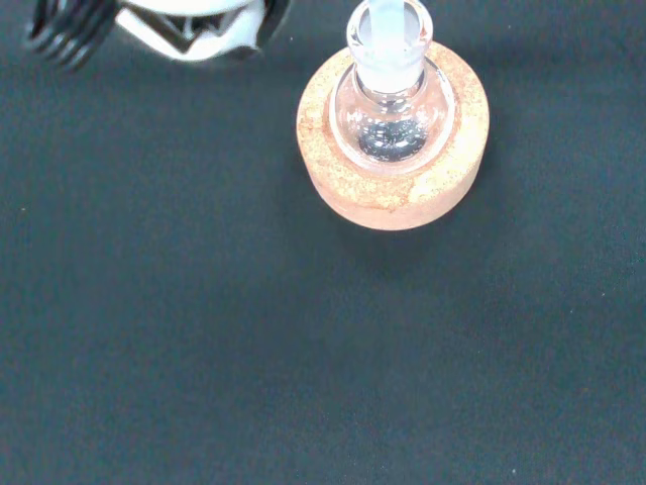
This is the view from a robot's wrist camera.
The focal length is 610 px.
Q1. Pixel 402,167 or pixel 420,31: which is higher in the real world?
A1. pixel 420,31

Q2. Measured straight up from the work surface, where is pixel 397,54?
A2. approximately 77 millimeters

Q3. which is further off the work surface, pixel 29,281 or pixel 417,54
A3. pixel 417,54

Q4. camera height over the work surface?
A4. approximately 259 millimeters

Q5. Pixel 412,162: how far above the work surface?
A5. approximately 30 millimeters

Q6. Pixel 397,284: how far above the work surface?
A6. approximately 0 millimeters

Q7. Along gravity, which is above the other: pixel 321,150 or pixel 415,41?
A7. pixel 415,41

